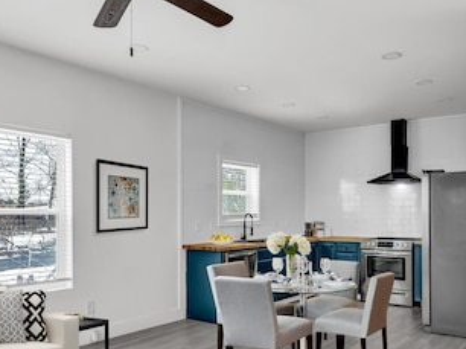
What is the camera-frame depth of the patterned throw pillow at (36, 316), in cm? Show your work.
Opposite edges: (33, 290), (35, 341)
True size across the view ≈ 37.5 cm
Size in pixels = √((35 - 33)² + (341 - 290)²) = 51 px
Focal length ≈ 500 px
Depth = focal length · true size / size in pixels = 500 · 37.5 / 51 = 367.6 cm
